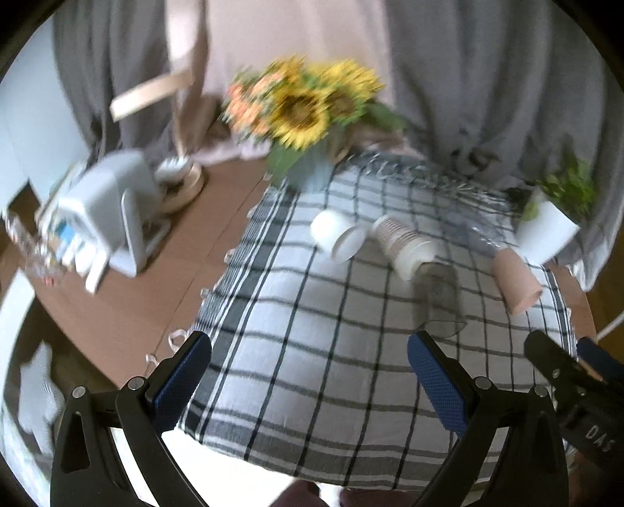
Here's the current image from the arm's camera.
The estimated depth of pixel (296, 299) from the camera is 322 millimetres.
From pixel (389, 155) to pixel (340, 466) it is 587 millimetres.
In this photo, of pixel (383, 187) and pixel (340, 466), the more distant one is pixel (383, 187).
The z-distance from the camera to pixel (389, 155) is 497 millimetres.
The distance between the lens and pixel (360, 184) is 494 millimetres.
Relative to the camera, pixel (319, 223) sits at a depth of 342 millimetres.
Straight-line distance, pixel (296, 299) to pixel (383, 187): 328 millimetres.
Measured point to point, pixel (360, 184) and pixel (319, 223) are 213 millimetres apart.
